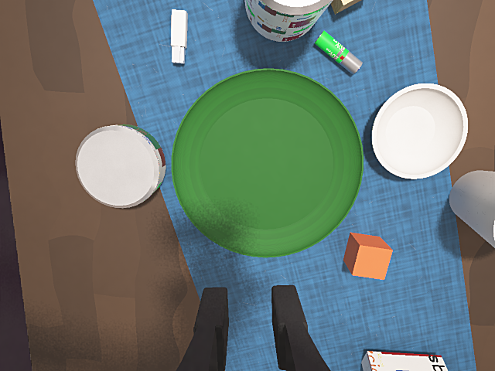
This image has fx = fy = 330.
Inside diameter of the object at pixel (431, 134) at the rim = 8.5 cm
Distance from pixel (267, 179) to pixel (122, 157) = 15.2 cm
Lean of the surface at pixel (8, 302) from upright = 0°
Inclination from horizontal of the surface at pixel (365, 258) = 0°
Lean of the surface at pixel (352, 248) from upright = 0°
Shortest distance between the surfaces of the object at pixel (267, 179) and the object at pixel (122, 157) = 0.9 cm
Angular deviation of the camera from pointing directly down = 14°
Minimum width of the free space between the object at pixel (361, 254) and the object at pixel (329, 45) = 17.4 cm
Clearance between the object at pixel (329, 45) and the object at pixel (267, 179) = 2.9 cm
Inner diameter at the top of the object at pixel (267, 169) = 19.8 cm
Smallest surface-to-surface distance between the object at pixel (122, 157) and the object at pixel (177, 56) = 7.6 cm
